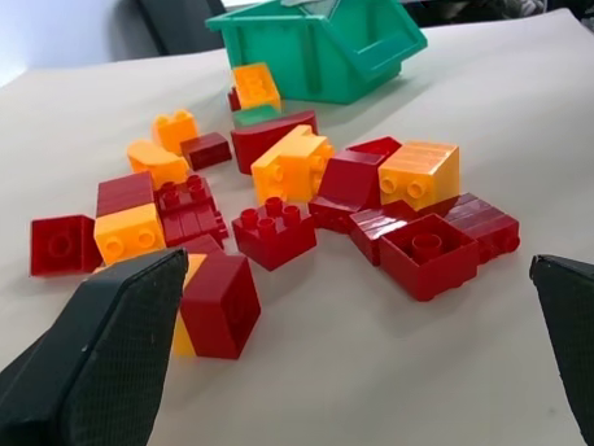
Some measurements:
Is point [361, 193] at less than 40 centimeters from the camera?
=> Yep.
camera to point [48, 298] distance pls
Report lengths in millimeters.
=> 277 millimeters from the camera.
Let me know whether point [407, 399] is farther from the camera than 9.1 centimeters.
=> Yep.
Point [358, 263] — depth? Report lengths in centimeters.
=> The depth is 26 centimeters.
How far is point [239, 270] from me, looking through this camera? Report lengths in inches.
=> Depth: 8 inches.
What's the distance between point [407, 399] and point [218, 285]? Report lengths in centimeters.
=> Approximately 8 centimeters.
